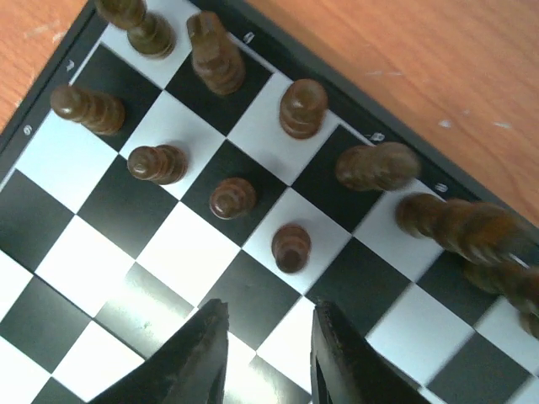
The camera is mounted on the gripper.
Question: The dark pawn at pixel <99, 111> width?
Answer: Approximately 0.5 inches.

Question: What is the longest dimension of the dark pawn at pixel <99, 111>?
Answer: Estimated 1.1 inches.

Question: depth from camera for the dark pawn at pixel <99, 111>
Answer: 4.6 inches from the camera.

